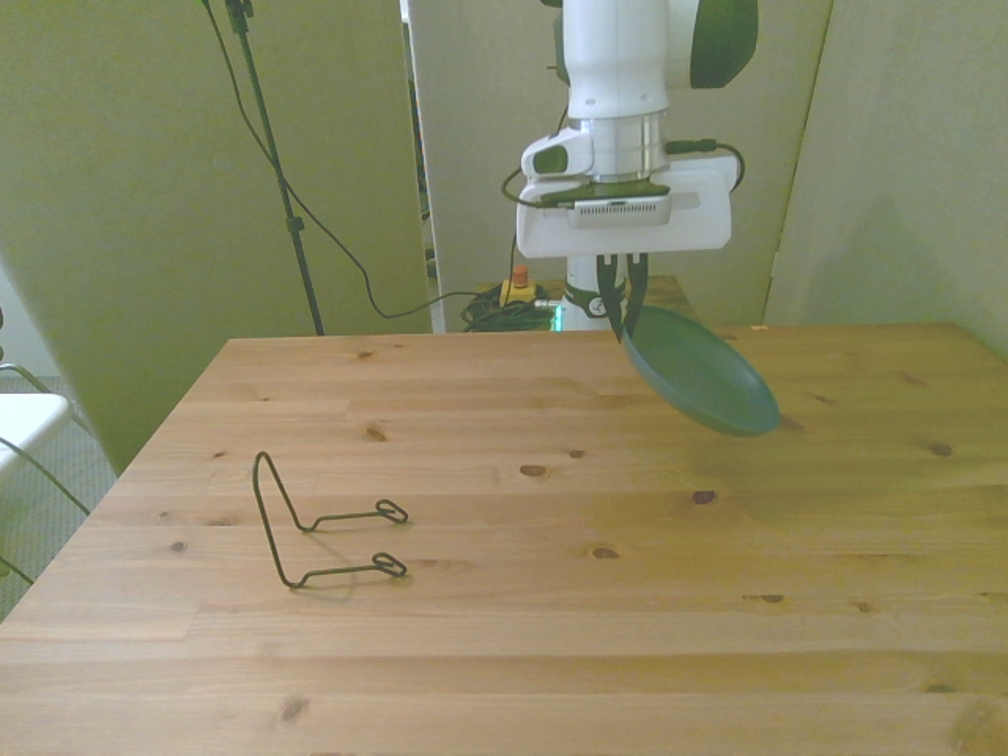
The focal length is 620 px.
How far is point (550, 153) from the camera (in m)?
0.537
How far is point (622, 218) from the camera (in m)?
0.567
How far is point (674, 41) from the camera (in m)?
0.543
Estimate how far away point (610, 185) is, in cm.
54.3
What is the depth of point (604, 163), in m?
0.524
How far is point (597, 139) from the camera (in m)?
0.516
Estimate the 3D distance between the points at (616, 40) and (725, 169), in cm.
14.9
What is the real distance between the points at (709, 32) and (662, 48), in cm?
8.0
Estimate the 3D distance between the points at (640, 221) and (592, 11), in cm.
17.5
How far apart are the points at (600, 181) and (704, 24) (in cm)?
15.9
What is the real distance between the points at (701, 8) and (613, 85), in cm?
12.2
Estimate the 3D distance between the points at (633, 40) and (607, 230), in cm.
15.9
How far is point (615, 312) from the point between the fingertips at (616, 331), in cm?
2.9
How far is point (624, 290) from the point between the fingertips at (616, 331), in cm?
5.2
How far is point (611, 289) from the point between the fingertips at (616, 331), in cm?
5.3
